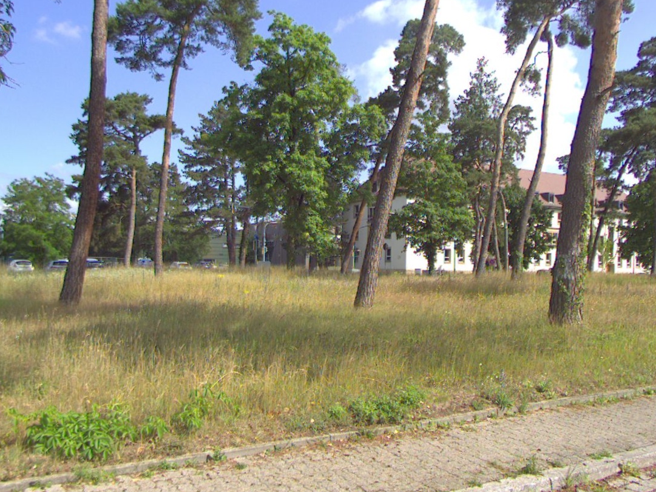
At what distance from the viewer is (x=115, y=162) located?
129 feet

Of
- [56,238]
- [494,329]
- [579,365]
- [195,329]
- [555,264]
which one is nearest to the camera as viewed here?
[579,365]

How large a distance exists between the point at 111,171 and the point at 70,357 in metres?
36.7

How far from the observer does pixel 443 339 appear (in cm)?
895

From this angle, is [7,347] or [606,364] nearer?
[7,347]

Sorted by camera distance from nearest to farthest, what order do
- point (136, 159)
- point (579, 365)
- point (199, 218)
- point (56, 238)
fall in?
point (579, 365) < point (136, 159) < point (56, 238) < point (199, 218)

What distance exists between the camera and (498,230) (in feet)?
227

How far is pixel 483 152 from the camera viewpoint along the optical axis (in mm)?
63522

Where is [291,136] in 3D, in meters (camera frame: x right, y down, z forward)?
(-2.57, -7.26, 41.32)

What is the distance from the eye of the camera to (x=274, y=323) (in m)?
9.84

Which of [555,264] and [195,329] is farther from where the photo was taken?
[555,264]

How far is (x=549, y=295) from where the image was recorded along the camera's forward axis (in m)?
11.3

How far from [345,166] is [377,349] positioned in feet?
117

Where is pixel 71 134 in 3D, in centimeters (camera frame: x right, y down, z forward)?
(-1904, -791, 4336)

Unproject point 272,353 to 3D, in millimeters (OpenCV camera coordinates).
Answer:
(-613, 1141, 6532)

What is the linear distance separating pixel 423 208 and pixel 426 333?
36.9m

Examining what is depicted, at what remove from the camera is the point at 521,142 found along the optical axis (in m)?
66.7

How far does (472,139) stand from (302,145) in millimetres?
28137

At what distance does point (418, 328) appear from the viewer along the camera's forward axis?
10206 mm

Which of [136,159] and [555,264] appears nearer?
[555,264]

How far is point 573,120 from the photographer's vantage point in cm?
1117

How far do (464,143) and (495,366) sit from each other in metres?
62.0

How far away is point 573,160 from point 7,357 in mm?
9570
